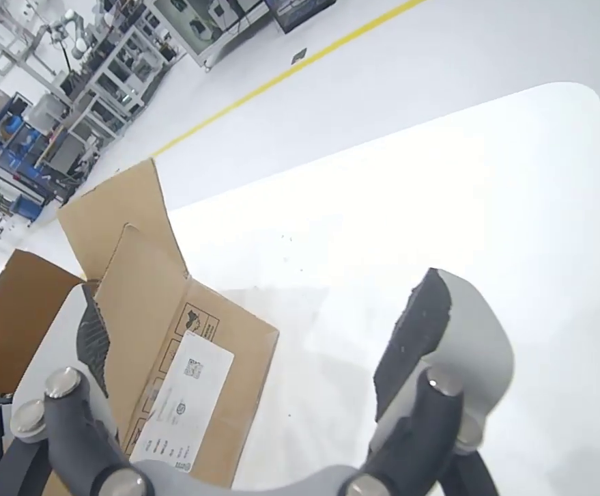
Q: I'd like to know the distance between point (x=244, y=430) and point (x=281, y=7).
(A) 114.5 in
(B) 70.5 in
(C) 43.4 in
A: (A) 114.5 in
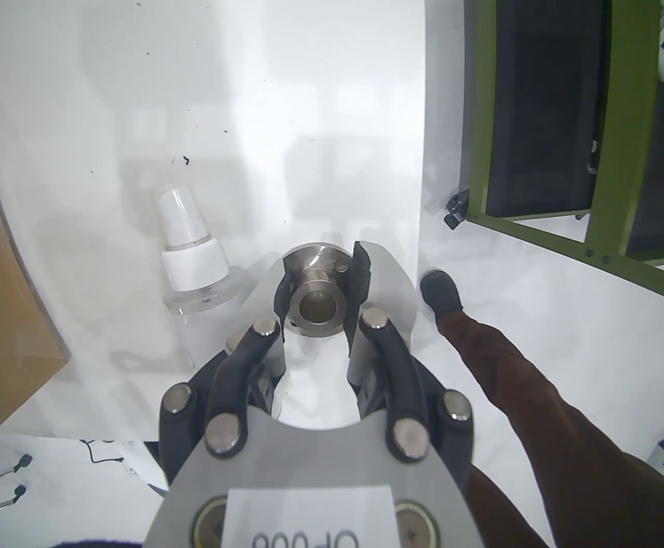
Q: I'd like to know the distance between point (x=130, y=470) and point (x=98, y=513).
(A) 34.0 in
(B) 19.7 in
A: (B) 19.7 in
